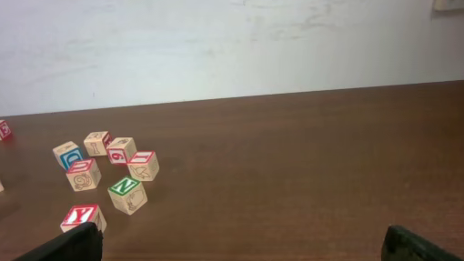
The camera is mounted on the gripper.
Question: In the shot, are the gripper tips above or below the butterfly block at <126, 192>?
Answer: The gripper tips appear below the butterfly block at <126, 192> in the shot.

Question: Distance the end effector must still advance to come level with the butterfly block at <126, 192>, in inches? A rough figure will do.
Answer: Approximately 8 in.

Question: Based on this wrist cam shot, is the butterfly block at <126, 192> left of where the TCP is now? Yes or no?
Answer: Yes.

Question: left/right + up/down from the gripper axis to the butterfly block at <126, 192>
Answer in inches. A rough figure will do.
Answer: To center the butterfly block at <126, 192> on the tool axis, the gripper moves 5 in left and 5 in down.

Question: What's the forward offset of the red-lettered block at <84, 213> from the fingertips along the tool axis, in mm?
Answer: Approximately 179 mm.

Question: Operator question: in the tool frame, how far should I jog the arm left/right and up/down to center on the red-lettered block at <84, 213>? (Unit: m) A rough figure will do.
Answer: The in-plane displacement from the gripper axis to the red-lettered block at <84, 213> amounts to 0.17 m left and 0.14 m down.

